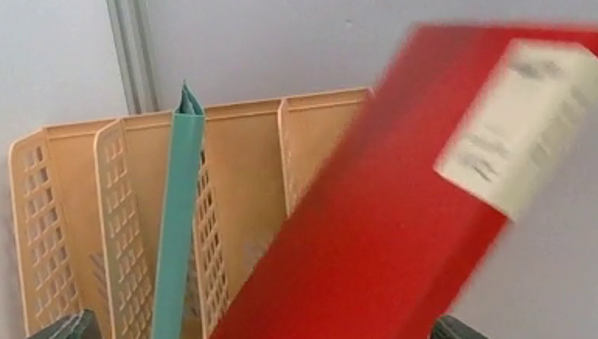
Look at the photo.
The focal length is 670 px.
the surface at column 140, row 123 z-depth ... 64.7 cm
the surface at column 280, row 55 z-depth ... 69.3 cm
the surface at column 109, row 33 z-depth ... 74.4 cm
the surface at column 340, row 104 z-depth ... 62.9 cm
